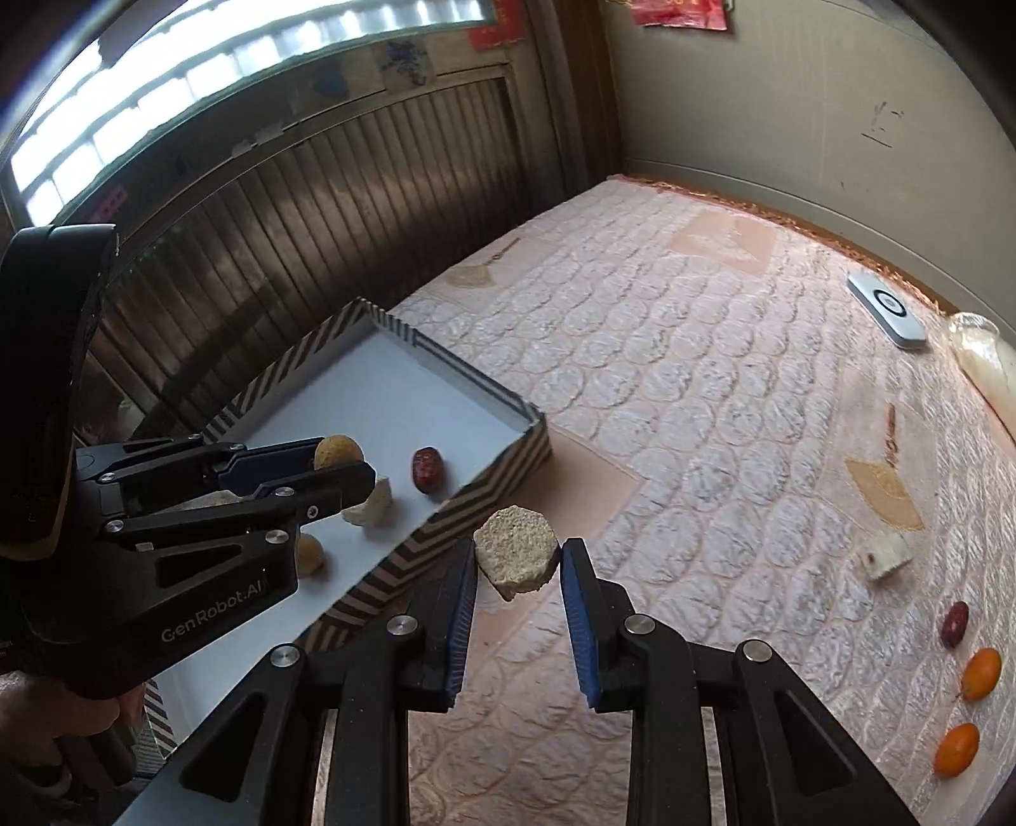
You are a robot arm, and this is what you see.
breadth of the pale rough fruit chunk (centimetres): 2.6
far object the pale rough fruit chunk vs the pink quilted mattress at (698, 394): pink quilted mattress
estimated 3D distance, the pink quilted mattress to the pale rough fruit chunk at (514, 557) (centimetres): 17.6
